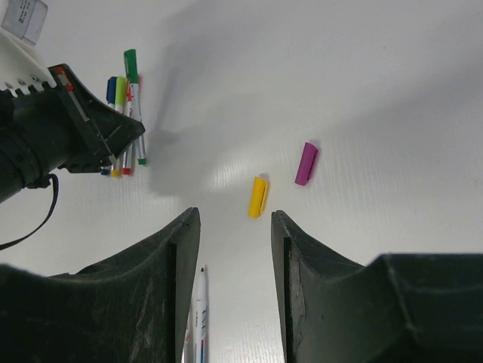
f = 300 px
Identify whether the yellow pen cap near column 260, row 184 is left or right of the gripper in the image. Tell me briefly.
The answer is right.
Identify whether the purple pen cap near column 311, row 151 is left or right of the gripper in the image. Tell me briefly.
The answer is right.
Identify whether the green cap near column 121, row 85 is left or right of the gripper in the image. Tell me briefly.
The answer is left.
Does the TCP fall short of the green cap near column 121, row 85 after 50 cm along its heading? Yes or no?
No
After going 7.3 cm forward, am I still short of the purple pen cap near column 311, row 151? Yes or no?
Yes
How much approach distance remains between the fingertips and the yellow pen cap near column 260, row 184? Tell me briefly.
Approximately 10.8 cm.
